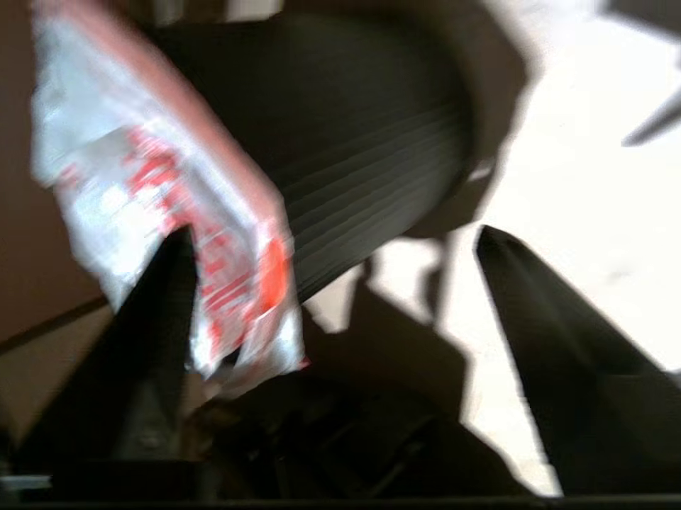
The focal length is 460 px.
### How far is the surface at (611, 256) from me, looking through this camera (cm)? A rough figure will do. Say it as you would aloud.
Thirty-seven centimetres

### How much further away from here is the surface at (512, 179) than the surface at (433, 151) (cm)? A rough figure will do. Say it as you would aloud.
Five centimetres

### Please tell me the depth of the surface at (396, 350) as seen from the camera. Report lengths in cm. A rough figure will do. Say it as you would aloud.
Sixty-one centimetres

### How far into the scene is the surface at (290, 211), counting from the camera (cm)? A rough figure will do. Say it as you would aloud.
Twenty-four centimetres

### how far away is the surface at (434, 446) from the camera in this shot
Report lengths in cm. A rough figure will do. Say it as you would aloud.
Fifty-six centimetres

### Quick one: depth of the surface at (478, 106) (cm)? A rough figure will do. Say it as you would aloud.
Thirty-nine centimetres

